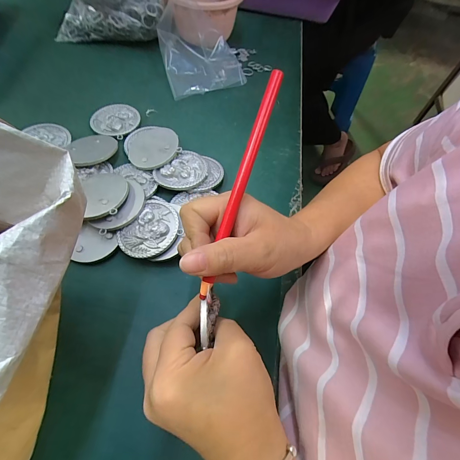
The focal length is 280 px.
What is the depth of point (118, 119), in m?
0.433
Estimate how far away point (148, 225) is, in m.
0.324
